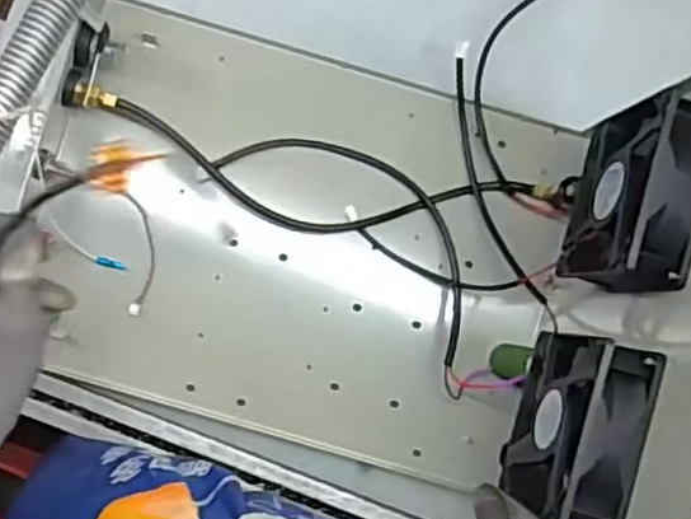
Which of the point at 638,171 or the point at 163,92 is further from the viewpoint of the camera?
the point at 163,92

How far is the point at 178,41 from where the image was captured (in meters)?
0.720

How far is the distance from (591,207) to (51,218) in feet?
1.394

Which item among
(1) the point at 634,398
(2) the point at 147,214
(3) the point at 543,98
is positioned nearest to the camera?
(1) the point at 634,398

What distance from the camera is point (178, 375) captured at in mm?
714

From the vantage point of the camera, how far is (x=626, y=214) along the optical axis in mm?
542

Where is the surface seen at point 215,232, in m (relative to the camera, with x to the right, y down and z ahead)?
(-0.113, -0.024, 0.720)

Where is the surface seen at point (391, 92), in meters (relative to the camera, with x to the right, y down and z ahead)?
(0.040, -0.146, 0.744)

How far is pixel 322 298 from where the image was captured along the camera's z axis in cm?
73.2

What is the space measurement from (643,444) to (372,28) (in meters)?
0.421

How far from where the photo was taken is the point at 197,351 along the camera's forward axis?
719 millimetres

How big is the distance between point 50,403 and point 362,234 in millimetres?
312

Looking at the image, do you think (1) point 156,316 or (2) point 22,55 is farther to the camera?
(1) point 156,316

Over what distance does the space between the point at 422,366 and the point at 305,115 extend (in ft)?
0.802

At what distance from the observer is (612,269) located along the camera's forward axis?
0.540 meters

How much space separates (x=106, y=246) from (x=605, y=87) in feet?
1.596

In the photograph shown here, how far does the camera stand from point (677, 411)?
0.488 m

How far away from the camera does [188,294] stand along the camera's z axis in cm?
71.8

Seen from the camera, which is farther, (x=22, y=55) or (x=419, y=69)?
(x=419, y=69)

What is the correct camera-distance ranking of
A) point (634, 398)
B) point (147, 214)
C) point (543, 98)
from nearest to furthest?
point (634, 398)
point (147, 214)
point (543, 98)

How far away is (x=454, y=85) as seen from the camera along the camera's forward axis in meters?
0.736

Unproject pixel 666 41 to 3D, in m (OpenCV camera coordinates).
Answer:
(0.297, -0.203, 0.813)

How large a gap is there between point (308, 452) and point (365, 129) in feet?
0.951
